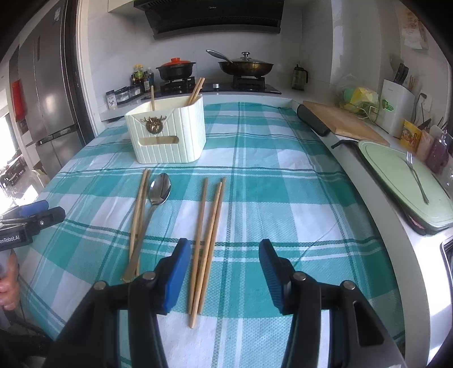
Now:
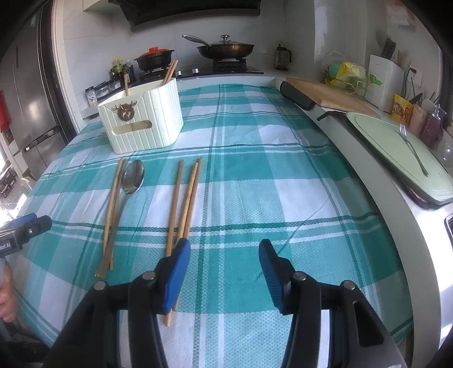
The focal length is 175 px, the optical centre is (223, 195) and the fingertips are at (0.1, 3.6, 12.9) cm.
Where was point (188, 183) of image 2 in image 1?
[213, 201]
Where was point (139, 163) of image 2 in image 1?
[166, 177]
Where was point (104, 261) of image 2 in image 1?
[131, 267]
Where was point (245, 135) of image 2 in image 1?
[264, 158]
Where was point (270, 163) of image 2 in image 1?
[287, 188]
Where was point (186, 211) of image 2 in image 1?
[211, 227]
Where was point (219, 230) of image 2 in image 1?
[241, 246]
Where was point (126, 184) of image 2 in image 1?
[153, 196]
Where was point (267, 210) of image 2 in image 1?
[284, 231]
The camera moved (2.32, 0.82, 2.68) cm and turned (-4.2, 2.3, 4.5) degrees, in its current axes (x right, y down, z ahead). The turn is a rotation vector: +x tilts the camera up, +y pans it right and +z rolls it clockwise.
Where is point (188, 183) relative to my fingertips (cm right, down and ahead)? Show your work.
In image 1: (213, 201)
Lens distortion: small
Without the rotation = (213, 201) rotated by (4.2, -2.3, -4.5) degrees = (206, 189)
Shift in x = 206 − 188 = 18 px
Pixels from centre = 206 − 223 = -17 px
Depth = (focal length × move right − pixels from centre × move ahead) ÷ shift = (175 × 2.32 − (-17) × 2.68) ÷ 18 = (406 − (-45.56)) ÷ 18 = 451.56 ÷ 18 = 25.1 cm
Right of the camera = (x − centre x) × depth ÷ focal length = (188 − 223) × 25.1 ÷ 175 = -5.0 cm
Down from the camera = (y − centre y) × depth ÷ focal length = (183 − 195) × 25.1 ÷ 175 = -1.7 cm
Offset = (right, down, depth) − fingertips = (-5.0, -1.7, 25.1) − (0.1, 3.6, 12.9) = (-5.1, -5.3, 12.2) cm
Is that point where the fingertips would close? no
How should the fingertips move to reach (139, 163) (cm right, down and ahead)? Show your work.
In image 1: (166, 177)
Lens distortion: too large to triangulate
Depth by eye ≈ 26.5 cm
Right of the camera ≈ -14.1 cm
Down from the camera ≈ -5.5 cm
Offset = (right, down, depth) − fingertips = (-14.1, -5.5, 26.5) − (0.1, 3.6, 12.9) = (-14.2, -9.1, 13.6) cm
Is that point where the fingertips would close? no
